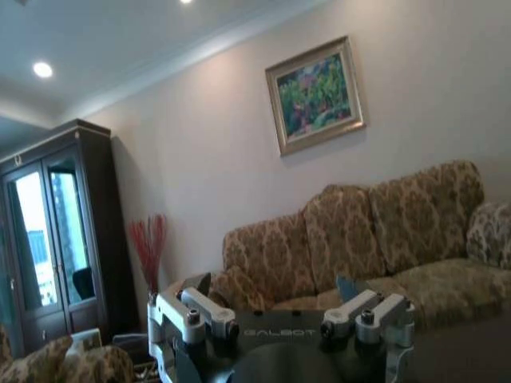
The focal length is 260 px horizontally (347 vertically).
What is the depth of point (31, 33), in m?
2.164
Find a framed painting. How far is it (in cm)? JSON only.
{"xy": [314, 97], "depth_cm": 242.8}
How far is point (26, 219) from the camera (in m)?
2.666
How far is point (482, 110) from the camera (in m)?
2.106
